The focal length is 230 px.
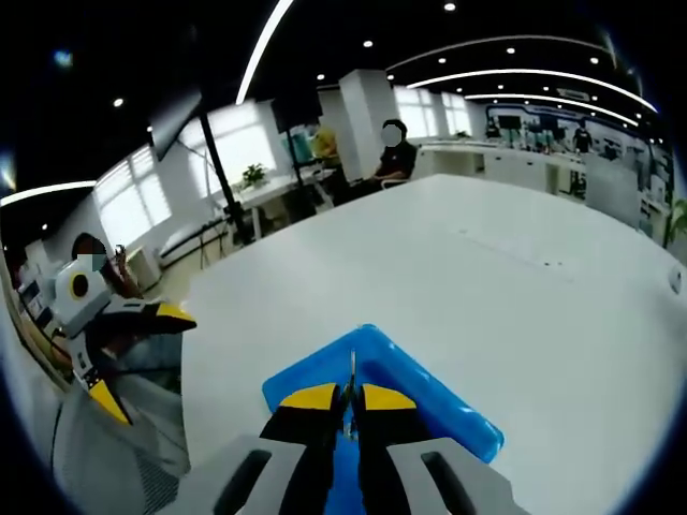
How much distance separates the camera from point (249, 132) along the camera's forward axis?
3.13 metres

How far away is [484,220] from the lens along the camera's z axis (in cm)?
47.4

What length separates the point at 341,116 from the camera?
3673 millimetres

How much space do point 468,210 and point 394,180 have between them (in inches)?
58.14

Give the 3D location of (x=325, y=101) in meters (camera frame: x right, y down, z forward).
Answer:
(-0.409, -3.366, 3.437)

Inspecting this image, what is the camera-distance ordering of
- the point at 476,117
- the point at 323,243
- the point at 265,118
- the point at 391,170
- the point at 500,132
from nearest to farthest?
1. the point at 323,243
2. the point at 391,170
3. the point at 265,118
4. the point at 500,132
5. the point at 476,117

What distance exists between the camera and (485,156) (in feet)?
6.41

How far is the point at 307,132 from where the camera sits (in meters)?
1.55

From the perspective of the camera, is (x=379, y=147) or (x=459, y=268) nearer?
(x=459, y=268)

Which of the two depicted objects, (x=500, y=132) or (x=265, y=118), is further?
(x=500, y=132)

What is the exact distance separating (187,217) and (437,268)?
4.11 meters

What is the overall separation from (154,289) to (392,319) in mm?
3822

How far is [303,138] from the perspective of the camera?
4.997ft

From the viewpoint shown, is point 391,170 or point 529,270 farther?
point 391,170

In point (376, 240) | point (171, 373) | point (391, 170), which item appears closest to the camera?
point (376, 240)

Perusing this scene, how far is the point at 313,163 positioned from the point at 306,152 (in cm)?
11.1

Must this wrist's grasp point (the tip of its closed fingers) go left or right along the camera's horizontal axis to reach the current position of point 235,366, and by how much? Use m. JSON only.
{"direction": "left", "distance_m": 0.157}

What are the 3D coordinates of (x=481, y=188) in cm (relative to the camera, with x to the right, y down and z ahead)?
(51.3, -32.9, 70.7)

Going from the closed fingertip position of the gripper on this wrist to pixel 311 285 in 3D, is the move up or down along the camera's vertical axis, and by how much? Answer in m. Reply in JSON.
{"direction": "up", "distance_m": 0.042}

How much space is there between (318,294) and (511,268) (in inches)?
13.06

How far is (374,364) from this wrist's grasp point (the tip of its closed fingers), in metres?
0.11

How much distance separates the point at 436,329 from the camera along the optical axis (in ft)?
0.83

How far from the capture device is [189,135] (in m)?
2.58

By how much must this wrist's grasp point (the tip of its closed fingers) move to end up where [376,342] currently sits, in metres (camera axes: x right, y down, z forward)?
(0.024, 0.004, 0.083)

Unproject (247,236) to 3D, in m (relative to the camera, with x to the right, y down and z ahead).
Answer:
(-0.440, -0.168, 0.924)

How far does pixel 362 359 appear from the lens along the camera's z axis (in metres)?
0.23

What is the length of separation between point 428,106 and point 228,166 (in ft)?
14.91
